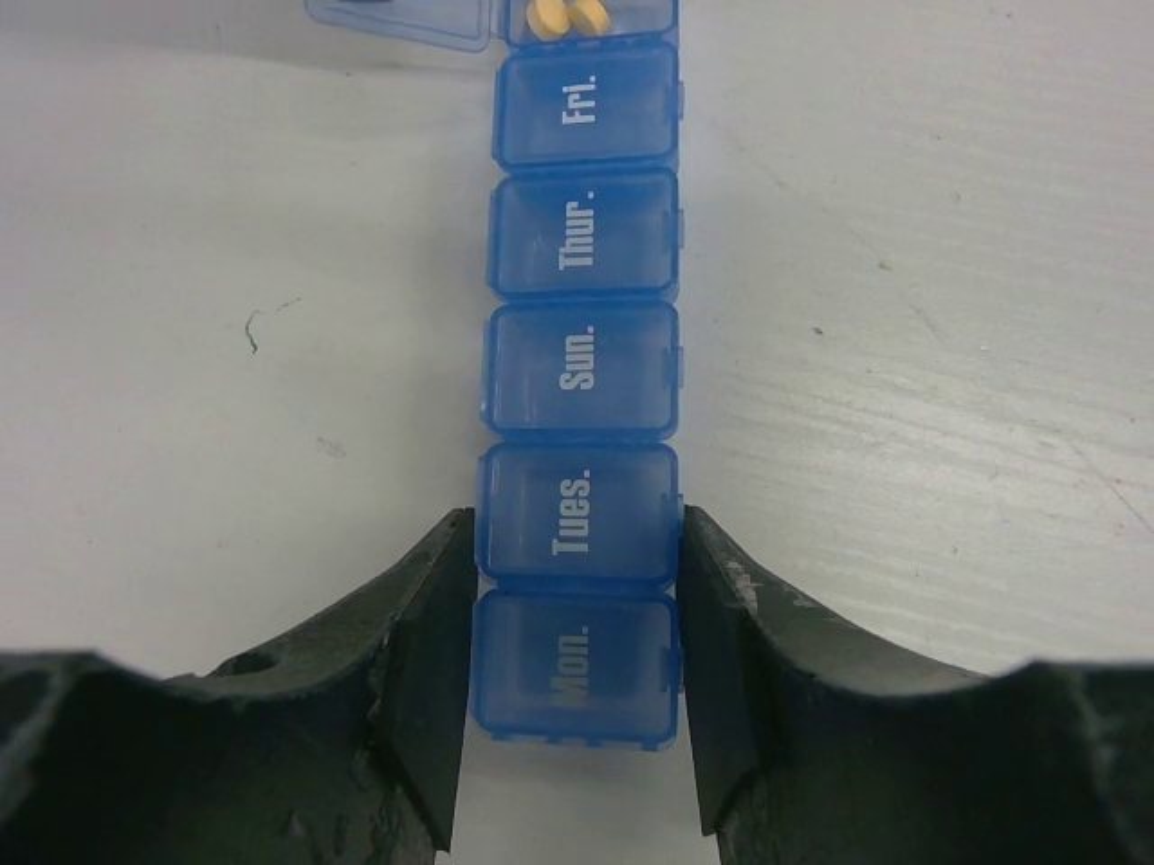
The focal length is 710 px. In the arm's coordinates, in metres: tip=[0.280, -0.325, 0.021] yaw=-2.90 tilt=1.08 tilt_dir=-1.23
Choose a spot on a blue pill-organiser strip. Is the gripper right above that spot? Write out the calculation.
Blue pill-organiser strip: at (567, 667)
Going straight down, the gripper lands at: (577, 522)
Offset right in the image ≈ 0.000 m
Offset up in the image ≈ -0.028 m
Image right, in the arm's axes = (cos(yaw), sin(yaw)) = (cos(-2.90), sin(-2.90)) = (-0.971, -0.239)
Image up, in the arm's axes = (-sin(yaw), cos(yaw)) = (0.239, -0.971)
Move = offset right · image right + offset up · image up = 0.000 · (-0.971, -0.239) + (-0.028) · (0.239, -0.971) = (-0.007, 0.027) m
Target = tip + move = (0.280, -0.325) + (-0.007, 0.027) = (0.273, -0.298) m
Distance to move = √((-0.007)² + 0.027²) = 0.028 m
Lined up (within 0.02 m)? 0.028 ≥ 0.02, so no
